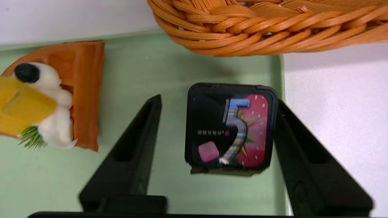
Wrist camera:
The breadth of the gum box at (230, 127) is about 4.1 centimetres.
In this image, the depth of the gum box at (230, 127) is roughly 9.2 centimetres.
